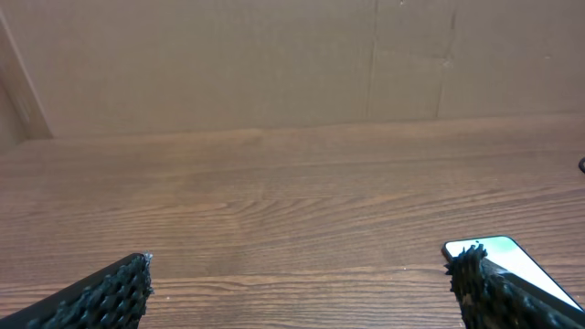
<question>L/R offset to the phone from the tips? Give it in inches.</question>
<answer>Roughly 8.4 inches right for the phone.</answer>
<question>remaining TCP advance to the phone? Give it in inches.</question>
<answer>6.0 inches.</answer>
